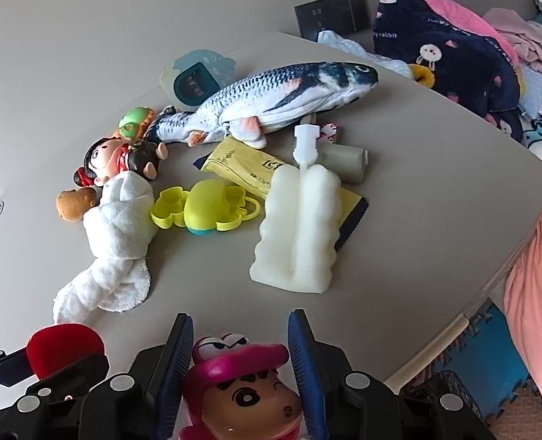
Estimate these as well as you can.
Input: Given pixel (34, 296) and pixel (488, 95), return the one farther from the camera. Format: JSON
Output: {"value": "pixel (488, 95)"}
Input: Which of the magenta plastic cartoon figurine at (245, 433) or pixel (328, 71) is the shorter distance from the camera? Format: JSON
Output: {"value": "magenta plastic cartoon figurine at (245, 433)"}
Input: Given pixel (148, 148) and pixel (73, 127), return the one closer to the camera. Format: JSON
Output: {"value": "pixel (148, 148)"}
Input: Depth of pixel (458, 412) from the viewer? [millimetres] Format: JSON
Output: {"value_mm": 61}
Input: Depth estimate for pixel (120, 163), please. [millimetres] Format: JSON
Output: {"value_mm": 284}
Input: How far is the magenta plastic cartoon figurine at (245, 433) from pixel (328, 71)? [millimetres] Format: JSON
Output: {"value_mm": 262}
